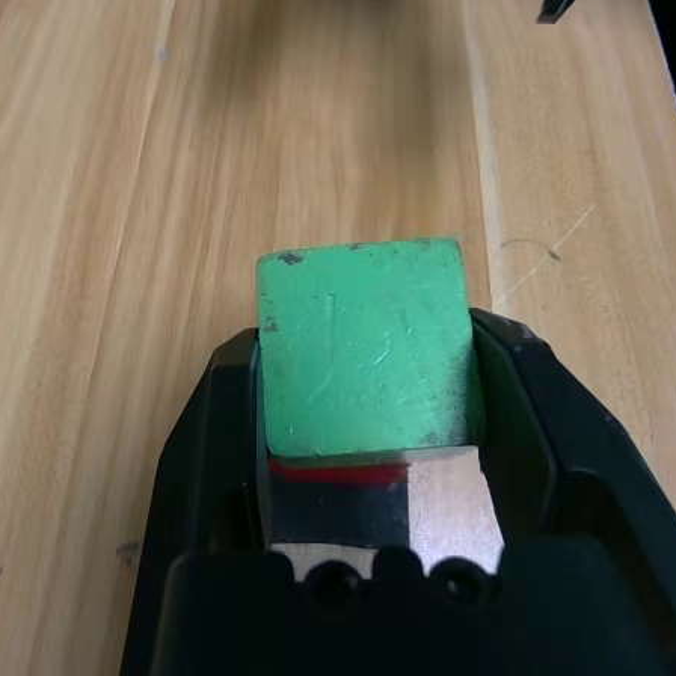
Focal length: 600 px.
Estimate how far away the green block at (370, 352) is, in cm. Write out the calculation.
True span ≈ 4.1 cm
Endpoints: (261, 362), (471, 344)
Apparent span = sqrt((471 - 261)^2 + (362 - 344)^2) = 211 px
Depth = focal length * true span / apparent span = 600 * 4.1 / 211 = 11.7 cm
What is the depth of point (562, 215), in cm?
23.9
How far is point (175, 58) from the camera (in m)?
0.261
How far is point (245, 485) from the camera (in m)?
0.086
